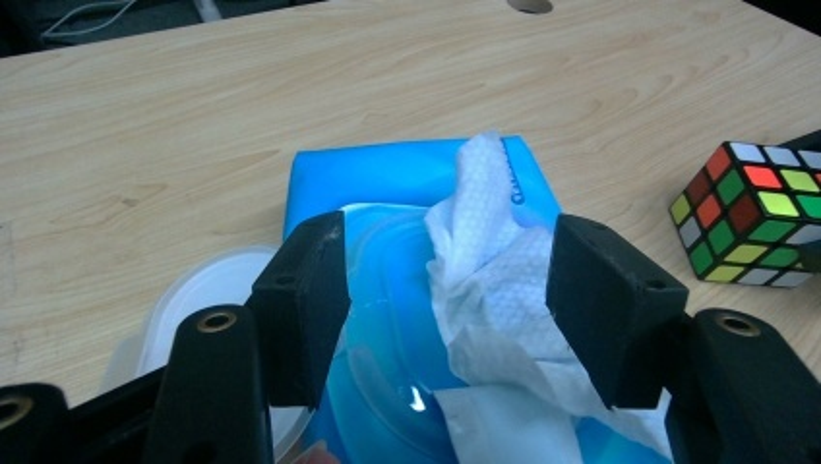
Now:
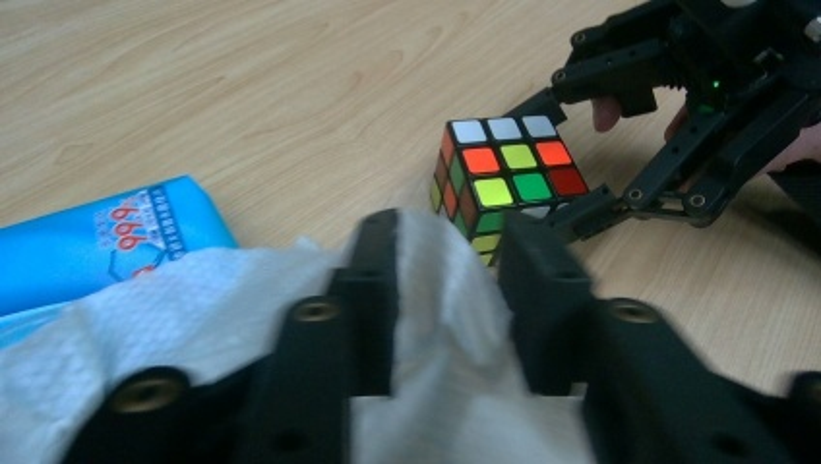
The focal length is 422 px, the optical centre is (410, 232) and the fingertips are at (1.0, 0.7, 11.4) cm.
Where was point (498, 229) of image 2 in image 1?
[771, 240]
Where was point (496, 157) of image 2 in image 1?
[777, 177]
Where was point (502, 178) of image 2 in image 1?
[785, 195]
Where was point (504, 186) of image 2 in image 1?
[788, 201]
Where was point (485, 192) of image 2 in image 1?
[769, 202]
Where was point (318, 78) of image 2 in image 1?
[563, 98]
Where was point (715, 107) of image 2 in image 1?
out of view
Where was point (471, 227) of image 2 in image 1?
[742, 233]
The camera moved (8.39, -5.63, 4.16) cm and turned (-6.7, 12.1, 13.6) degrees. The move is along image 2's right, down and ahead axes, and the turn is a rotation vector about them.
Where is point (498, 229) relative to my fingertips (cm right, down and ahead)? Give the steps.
Match in image 1: (771, 240)
Lens distortion: small
Corrected for the turn = (771, 240) rotated by (6.7, -12.1, -13.6) degrees = (631, 128)
Parallax in x = 631 - 498 = 133 px
Pixels from centre = 631 - 410 = 221 px
Depth = (focal length * move right - pixels from centre * move ahead) / parallax = (422 * 8.39 - 221 * 4.16) / 133 = (3540.58 - 919.36) / 133 = 2621.22 / 133 = 19.7 cm
Right of the camera = (x - centre x) * depth / focal length = (498 - 410) * 19.7 / 422 = 4.1 cm
Down from the camera = (y - centre y) * depth / focal length = (229 - 232) * 19.7 / 422 = -0.1 cm
From the fingertips = (right, down, depth) - fingertips = (4.1, -0.1, 19.7) - (1.0, 0.7, 11.4) = (3.1, -0.8, 8.3) cm
If I closed now, would that point be between the fingertips? no
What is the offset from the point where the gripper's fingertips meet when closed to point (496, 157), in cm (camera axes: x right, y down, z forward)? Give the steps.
Match in image 1: (777, 177)
Lens distortion: small
Corrected for the turn = (777, 177) rotated by (6.7, -12.1, -13.6) degrees = (627, 71)
Parallax in x = 627 - 496 = 131 px
Pixels from centre = 627 - 410 = 217 px
Depth = (focal length * move right - pixels from centre * move ahead) / parallax = (422 * 8.39 - 217 * 4.16) / 131 = (3540.58 - 902.72) / 131 = 2637.86 / 131 = 20.1 cm
Right of the camera = (x - centre x) * depth / focal length = (496 - 410) * 20.1 / 422 = 4.1 cm
Down from the camera = (y - centre y) * depth / focal length = (157 - 232) * 20.1 / 422 = -3.6 cm
From the fingertips = (right, down, depth) - fingertips = (4.1, -3.6, 20.1) - (1.0, 0.7, 11.4) = (3.1, -4.3, 8.7) cm
If I closed now, would that point be between the fingertips? no
